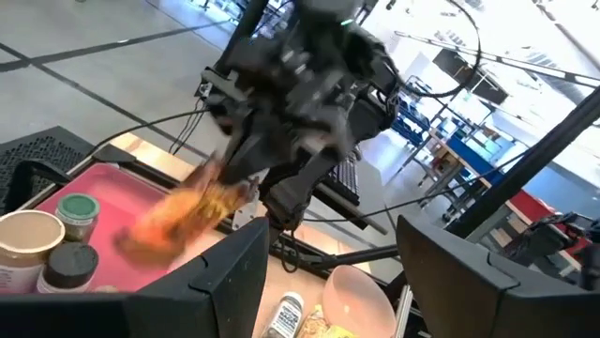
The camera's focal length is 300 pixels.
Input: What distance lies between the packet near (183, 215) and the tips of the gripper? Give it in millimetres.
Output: Roughly 193 mm.
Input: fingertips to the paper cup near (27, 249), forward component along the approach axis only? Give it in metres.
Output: The paper cup near (27, 249) is 0.159 m ahead.
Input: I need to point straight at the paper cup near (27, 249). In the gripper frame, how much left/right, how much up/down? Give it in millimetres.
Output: Move the gripper 286 mm left and 120 mm down.
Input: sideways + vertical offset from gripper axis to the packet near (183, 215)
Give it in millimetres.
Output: The alignment correction needed for the packet near (183, 215) in gripper coordinates is 115 mm left and 70 mm down.
